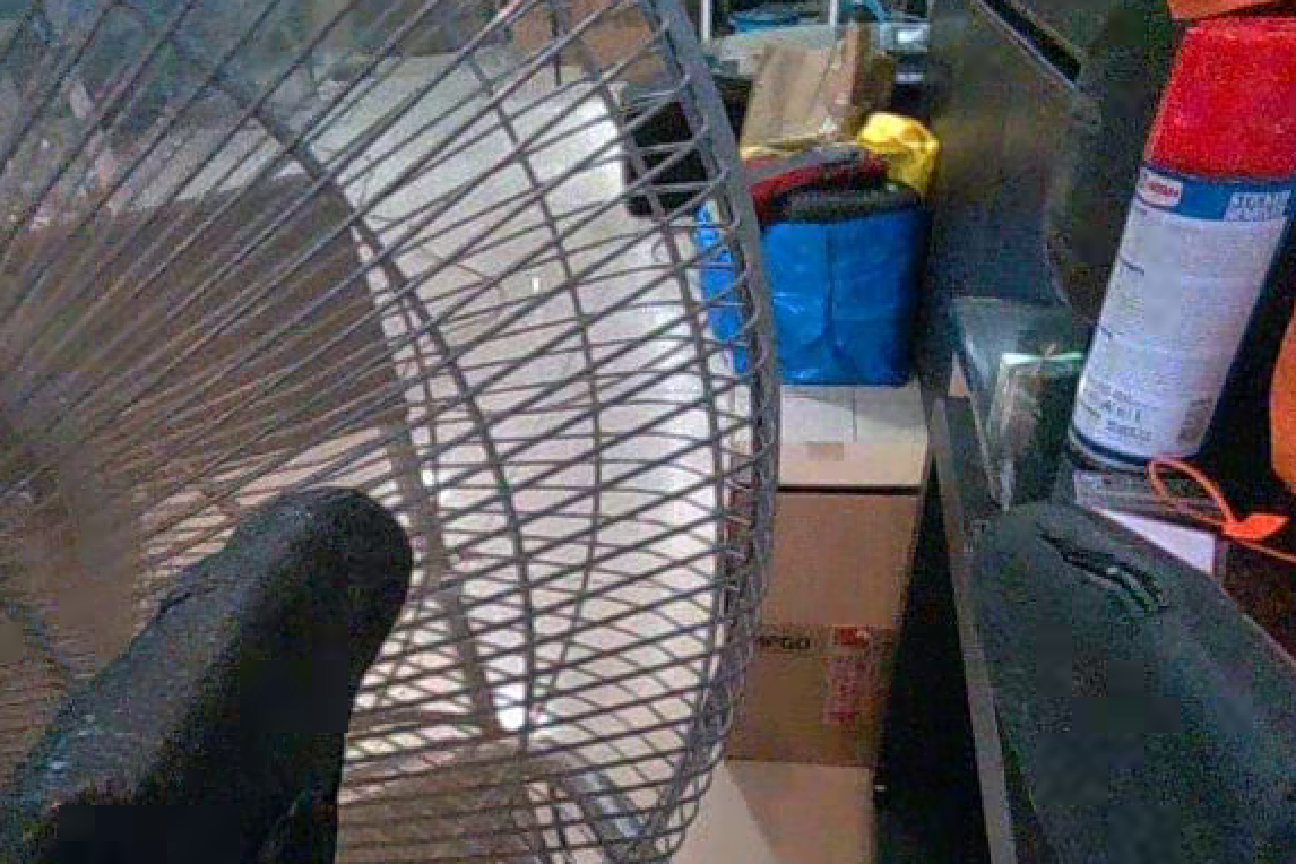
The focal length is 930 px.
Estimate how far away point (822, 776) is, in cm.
102.0
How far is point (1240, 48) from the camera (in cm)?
36.3
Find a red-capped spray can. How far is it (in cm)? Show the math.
Pixel: (1238, 134)
Edges: (1127, 466), (1276, 18)
Size in pixels = sqrt((1276 - 1127)^2 + (466 - 18)^2) = 472 px
Real size: about 20.4 cm
Distance from the camera = focal length * real size / size in pixels = 930 * 20.4 / 472 = 40.2 cm
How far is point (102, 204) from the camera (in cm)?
15.6
